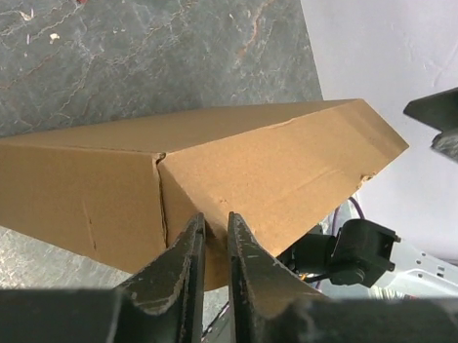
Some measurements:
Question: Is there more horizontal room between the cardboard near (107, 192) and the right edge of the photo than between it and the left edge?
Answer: Yes.

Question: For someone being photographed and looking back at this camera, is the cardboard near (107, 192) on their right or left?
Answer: Right.

